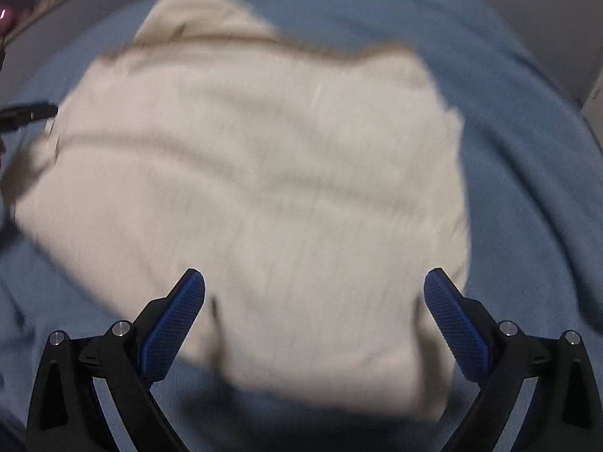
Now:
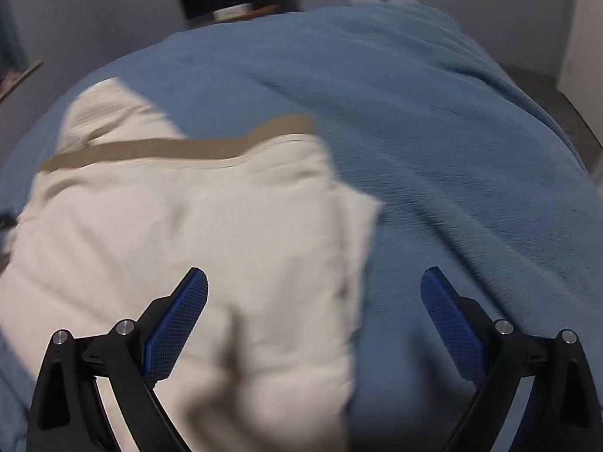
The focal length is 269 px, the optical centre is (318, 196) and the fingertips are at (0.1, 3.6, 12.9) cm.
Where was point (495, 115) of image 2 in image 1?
[540, 91]
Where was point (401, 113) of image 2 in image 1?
[472, 69]
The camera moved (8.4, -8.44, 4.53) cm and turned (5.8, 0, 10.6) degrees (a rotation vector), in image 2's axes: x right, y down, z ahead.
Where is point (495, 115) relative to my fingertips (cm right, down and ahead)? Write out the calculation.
In image 1: (540, 91)
Lens distortion: too large to triangulate
Depth ≈ 21.2 cm
Right of the camera ≈ 17.3 cm
Down from the camera ≈ -8.0 cm
From the fingertips = (right, down, depth) - fingertips = (17.3, -8.0, 21.2) - (0.1, 3.6, 12.9) = (17.2, -11.6, 8.3) cm
Between the fingers? no
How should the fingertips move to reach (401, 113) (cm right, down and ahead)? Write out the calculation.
In image 1: (472, 69)
Lens distortion: too large to triangulate
Depth ≈ 24.0 cm
Right of the camera ≈ 8.0 cm
Down from the camera ≈ -8.0 cm
From the fingertips = (right, down, depth) - fingertips = (8.0, -8.0, 24.0) - (0.1, 3.6, 12.9) = (7.9, -11.6, 11.1) cm
Between the fingers? no
